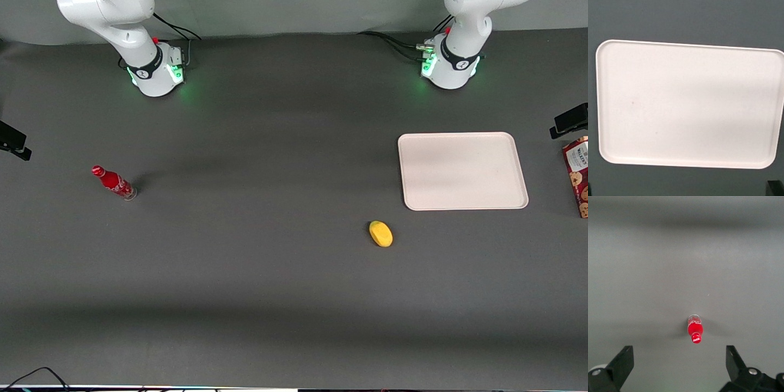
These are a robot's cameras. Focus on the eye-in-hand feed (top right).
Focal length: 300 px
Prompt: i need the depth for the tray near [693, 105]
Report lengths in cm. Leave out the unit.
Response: 55

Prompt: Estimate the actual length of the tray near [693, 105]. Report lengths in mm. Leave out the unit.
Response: 344

